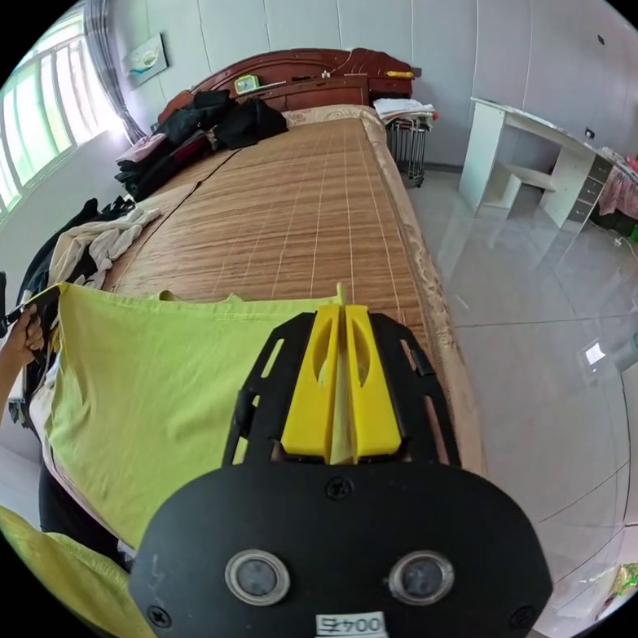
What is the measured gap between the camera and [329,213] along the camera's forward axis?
0.485 m

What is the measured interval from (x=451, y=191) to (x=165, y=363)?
2.062m

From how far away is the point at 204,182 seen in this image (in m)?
0.802

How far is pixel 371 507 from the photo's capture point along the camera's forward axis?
40 millimetres

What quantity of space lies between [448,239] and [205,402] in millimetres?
1420

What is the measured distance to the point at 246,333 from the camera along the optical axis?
32.6cm

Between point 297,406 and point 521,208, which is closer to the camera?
point 297,406

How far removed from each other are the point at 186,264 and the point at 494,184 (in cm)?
184.1

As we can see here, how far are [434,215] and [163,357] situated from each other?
5.307ft

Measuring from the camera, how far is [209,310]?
1.189 feet

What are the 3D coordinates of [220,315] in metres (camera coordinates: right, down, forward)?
(-0.160, -0.005, 0.353)

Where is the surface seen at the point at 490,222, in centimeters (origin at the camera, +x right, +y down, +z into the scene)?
(117.9, -67.7, 121.1)

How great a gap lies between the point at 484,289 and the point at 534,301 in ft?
1.017

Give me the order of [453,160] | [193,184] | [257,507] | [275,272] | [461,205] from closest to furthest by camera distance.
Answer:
[257,507] → [275,272] → [193,184] → [461,205] → [453,160]

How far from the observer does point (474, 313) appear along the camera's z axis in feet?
2.923

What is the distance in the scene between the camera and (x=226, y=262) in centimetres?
44.9

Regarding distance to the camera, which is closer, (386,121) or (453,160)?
(386,121)

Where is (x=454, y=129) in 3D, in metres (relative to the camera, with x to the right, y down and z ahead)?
(1.126, -1.666, 1.324)

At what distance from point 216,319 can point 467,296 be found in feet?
3.513

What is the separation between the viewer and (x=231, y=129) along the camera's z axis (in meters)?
1.050

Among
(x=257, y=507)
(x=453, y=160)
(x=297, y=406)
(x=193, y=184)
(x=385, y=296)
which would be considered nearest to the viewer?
(x=257, y=507)

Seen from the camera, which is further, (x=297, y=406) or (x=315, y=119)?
(x=315, y=119)

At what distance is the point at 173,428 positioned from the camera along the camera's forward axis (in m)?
0.256
